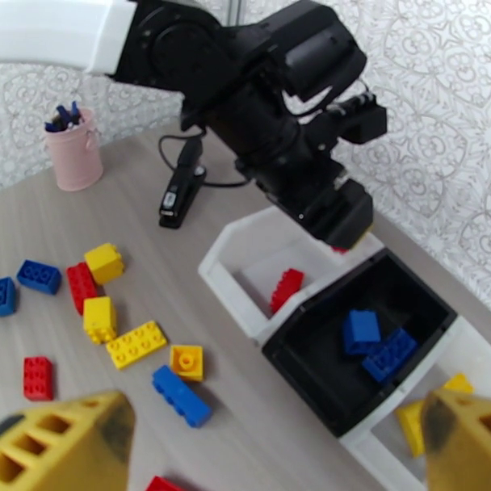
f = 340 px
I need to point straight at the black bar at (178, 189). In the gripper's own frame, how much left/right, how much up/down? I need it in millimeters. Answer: 147 millimeters to the left and 50 millimeters down
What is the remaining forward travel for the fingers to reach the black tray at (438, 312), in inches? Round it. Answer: 8 inches
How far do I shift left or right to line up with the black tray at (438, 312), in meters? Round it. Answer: 0.17 meters to the right
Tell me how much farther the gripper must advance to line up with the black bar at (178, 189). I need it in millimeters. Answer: 388 millimeters
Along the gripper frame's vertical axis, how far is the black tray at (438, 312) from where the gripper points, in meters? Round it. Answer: 0.14 meters down
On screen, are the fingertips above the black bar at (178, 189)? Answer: no
